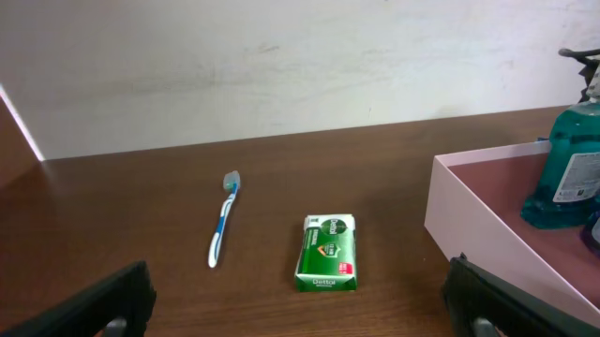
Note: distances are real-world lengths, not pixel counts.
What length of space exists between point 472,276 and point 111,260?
39.2cm

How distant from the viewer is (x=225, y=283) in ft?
1.01

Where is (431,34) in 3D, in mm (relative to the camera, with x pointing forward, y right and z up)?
(539, 233, 242)

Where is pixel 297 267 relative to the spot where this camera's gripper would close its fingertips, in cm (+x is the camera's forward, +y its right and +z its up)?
(19.4, -0.2, -5.9)

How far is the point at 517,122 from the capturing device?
1.858ft

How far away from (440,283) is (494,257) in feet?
0.22

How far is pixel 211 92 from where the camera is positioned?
0.58 metres

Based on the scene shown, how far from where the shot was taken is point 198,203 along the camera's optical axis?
44.0cm

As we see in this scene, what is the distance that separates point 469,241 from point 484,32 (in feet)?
1.48

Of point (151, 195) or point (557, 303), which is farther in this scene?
point (151, 195)

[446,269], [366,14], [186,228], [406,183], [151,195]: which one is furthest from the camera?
[366,14]

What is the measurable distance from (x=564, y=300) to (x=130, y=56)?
0.65 metres

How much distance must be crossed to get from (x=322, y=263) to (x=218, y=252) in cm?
13.2

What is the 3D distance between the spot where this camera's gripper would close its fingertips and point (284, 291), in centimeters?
21.6

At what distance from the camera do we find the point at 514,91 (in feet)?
1.95

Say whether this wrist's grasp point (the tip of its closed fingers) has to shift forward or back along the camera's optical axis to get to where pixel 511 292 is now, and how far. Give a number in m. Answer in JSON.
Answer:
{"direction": "back", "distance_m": 0.026}

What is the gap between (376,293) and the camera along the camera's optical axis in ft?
0.92

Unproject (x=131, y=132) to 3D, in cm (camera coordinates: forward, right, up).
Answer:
(61.7, -34.5, 7.6)

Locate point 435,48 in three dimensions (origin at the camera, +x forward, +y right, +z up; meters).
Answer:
(0.551, 0.245, 0.221)

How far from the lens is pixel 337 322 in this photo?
10.24 inches

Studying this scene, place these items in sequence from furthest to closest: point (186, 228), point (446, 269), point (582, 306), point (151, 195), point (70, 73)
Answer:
point (70, 73), point (151, 195), point (186, 228), point (446, 269), point (582, 306)

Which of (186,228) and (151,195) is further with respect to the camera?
(151,195)

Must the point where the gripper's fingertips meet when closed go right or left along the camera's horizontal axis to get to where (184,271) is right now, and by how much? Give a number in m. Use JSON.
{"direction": "left", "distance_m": 0.126}

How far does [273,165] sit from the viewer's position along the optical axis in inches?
20.36

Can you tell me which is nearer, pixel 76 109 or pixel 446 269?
pixel 446 269

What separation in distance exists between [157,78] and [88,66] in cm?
12.2

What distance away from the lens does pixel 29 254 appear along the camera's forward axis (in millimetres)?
380
